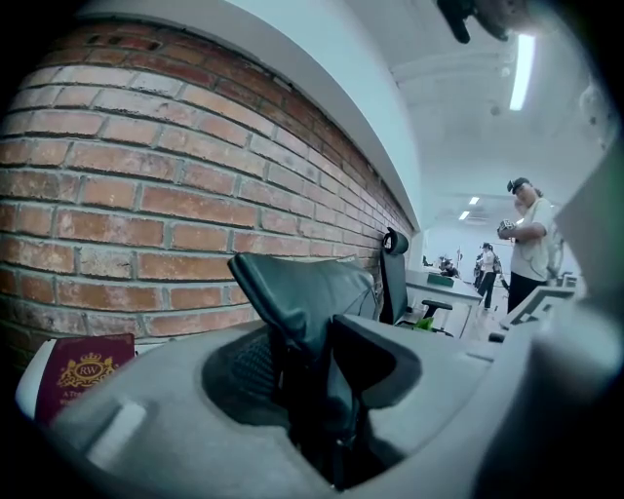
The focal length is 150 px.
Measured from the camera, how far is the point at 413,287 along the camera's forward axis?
1045 mm

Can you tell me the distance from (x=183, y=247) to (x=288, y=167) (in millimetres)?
313

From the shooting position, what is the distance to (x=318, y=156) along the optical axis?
44.2 cm

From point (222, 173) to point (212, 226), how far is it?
4.31 inches

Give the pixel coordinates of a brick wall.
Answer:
[146,194]

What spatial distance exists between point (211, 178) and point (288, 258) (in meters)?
0.267

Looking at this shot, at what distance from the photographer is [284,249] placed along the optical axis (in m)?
0.390

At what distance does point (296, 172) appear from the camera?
389 mm

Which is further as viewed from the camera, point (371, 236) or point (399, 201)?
point (399, 201)

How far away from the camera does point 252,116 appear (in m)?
0.268

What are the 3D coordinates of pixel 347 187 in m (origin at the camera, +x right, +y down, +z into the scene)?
(0.151, -0.252, 0.585)

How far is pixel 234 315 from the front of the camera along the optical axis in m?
0.300

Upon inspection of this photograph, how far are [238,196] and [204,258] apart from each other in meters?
0.146

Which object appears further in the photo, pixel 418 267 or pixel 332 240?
pixel 418 267

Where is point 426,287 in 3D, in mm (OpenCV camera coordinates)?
(920, 320, 983)

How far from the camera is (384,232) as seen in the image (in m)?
1.006

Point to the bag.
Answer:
(313, 287)

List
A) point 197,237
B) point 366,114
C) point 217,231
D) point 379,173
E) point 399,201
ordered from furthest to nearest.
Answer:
point 399,201, point 379,173, point 366,114, point 217,231, point 197,237

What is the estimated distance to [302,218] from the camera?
0.426 metres
